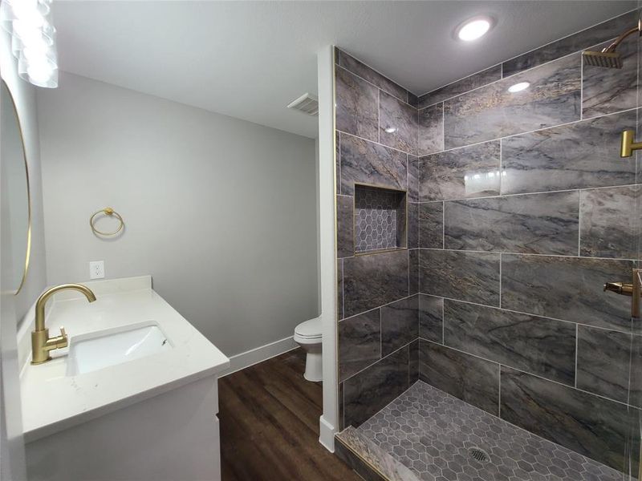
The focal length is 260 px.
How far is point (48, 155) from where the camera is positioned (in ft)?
5.22

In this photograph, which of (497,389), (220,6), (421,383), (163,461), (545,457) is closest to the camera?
(163,461)

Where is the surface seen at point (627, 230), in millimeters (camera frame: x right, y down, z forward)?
(1548, -51, 1294)

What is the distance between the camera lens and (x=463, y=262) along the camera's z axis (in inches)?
72.8

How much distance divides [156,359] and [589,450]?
2.24 metres

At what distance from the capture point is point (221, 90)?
1916 mm

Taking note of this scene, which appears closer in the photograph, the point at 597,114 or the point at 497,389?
the point at 597,114

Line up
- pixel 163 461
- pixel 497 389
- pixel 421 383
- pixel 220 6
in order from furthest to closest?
pixel 421 383
pixel 497 389
pixel 220 6
pixel 163 461

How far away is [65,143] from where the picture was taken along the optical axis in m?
1.64

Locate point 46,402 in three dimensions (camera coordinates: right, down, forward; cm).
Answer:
(-80, 47, 74)

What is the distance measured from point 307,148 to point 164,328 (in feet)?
7.78

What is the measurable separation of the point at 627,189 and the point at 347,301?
5.05ft

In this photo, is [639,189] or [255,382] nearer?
[639,189]

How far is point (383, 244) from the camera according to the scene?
1.95m

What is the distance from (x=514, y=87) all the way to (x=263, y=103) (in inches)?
69.8

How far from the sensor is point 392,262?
1.87 m

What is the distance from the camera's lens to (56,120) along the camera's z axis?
5.30 ft

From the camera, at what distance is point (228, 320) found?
2385 millimetres

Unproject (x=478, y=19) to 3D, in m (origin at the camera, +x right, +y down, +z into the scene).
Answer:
(0.79, -1.11, 1.29)

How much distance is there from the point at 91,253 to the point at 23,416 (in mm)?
1358

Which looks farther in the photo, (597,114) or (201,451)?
(597,114)

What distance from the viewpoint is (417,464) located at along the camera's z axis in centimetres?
141

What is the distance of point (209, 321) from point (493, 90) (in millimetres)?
2777
